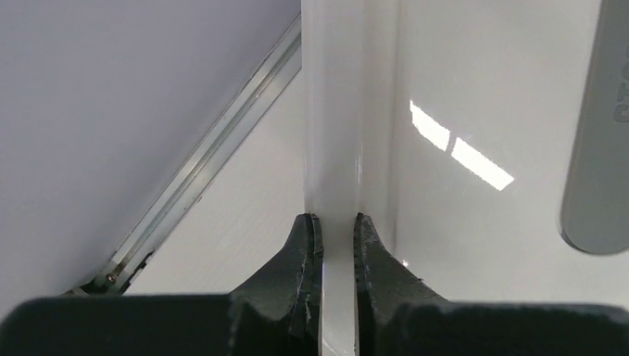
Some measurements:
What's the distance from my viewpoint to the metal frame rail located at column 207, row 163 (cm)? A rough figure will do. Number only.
42
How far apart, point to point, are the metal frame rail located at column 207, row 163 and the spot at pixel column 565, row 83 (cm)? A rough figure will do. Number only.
34
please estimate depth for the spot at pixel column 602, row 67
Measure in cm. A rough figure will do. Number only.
14
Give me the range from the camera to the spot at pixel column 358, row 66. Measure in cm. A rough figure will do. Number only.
13
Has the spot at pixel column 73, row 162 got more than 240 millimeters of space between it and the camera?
yes
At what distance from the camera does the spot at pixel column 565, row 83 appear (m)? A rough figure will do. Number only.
0.15
